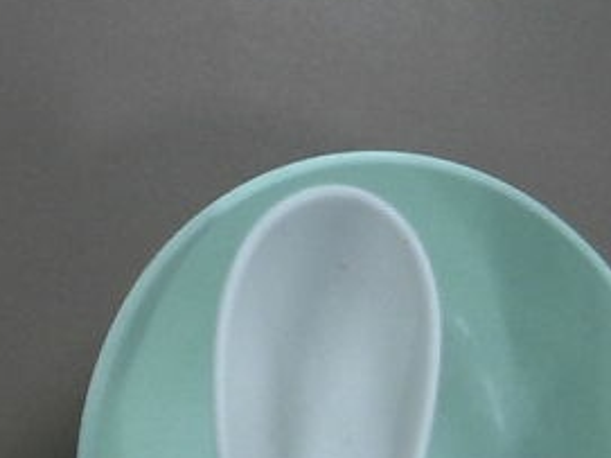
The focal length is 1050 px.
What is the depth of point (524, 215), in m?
0.24
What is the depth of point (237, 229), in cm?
22.7
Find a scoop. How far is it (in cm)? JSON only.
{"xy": [330, 335], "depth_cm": 17.1}
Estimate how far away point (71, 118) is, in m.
0.28
